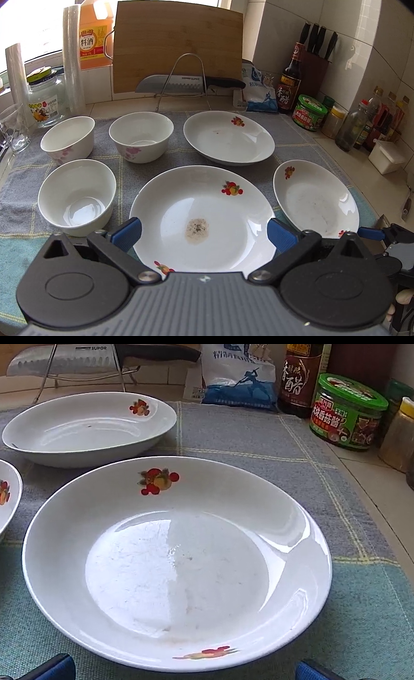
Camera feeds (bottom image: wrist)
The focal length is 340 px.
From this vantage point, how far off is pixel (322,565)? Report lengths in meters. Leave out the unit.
0.191
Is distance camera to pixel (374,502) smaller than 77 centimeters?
Yes
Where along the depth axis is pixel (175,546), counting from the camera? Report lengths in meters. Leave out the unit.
0.227
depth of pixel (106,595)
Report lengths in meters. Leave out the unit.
0.187
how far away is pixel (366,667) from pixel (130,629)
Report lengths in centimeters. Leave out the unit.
13.9
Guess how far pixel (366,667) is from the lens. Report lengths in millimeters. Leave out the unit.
171
